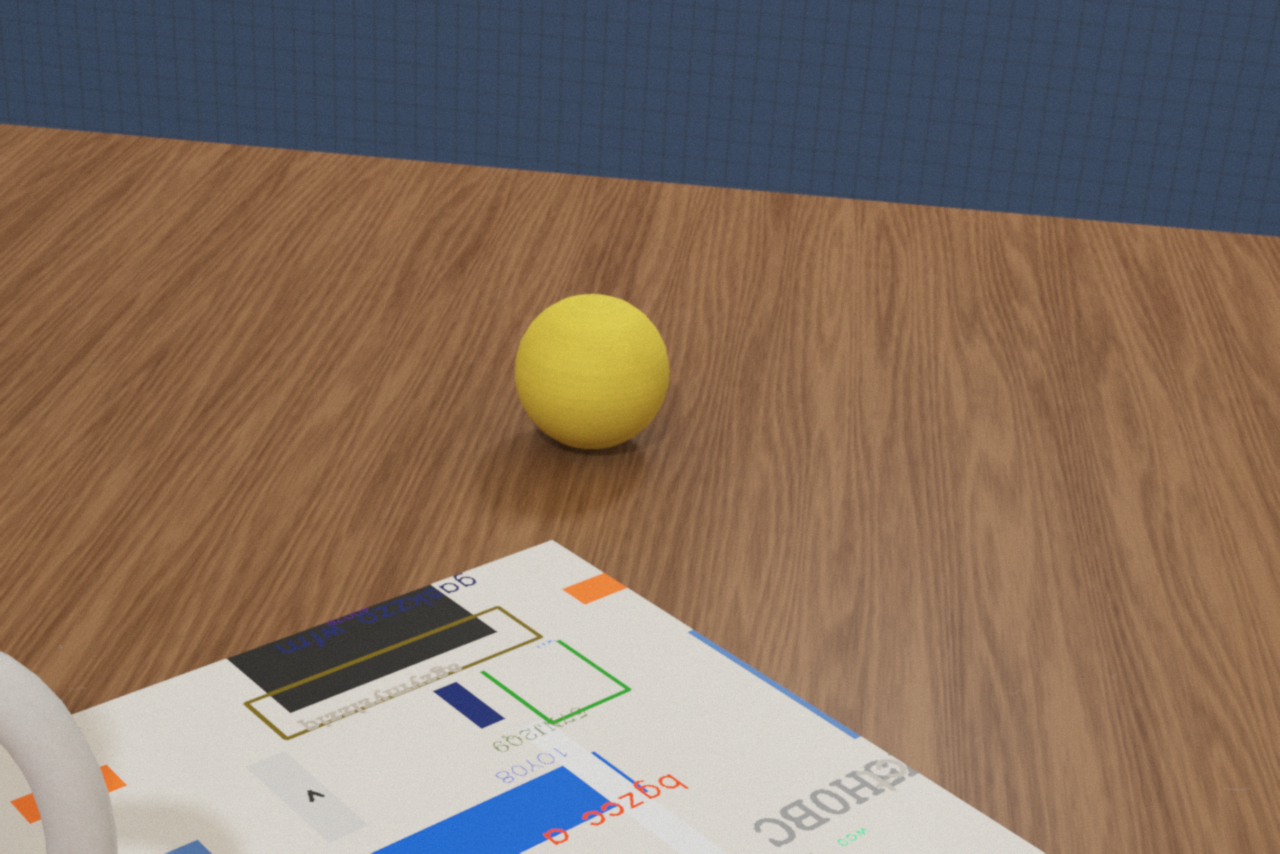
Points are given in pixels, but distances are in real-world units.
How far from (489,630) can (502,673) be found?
0.056ft

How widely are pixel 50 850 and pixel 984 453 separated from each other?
1.096ft

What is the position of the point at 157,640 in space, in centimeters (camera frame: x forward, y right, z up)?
(44.2, -11.0, -4.9)

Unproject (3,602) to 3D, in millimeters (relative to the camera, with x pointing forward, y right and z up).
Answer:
(453, -149, -41)

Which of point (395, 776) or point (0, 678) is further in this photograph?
point (395, 776)

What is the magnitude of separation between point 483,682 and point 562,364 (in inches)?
5.34

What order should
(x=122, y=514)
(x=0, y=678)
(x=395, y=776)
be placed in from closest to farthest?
(x=0, y=678), (x=395, y=776), (x=122, y=514)

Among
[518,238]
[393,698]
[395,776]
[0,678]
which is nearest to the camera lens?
[0,678]

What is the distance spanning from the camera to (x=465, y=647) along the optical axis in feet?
1.354

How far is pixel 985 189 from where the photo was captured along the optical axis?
2781mm

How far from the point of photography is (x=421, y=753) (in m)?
0.378

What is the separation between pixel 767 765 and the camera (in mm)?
380

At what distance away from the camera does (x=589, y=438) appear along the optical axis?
526 mm

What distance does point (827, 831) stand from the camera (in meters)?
0.362

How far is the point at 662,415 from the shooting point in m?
0.564

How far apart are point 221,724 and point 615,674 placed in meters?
0.081

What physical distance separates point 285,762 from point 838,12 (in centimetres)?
245.6

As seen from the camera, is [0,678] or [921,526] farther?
[921,526]

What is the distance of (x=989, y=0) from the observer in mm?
2669

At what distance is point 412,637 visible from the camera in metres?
0.415

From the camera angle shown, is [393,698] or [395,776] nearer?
[395,776]

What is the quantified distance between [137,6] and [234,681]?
2.701 meters

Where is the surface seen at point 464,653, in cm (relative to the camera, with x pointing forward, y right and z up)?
(41.1, -3.7, -4.8)
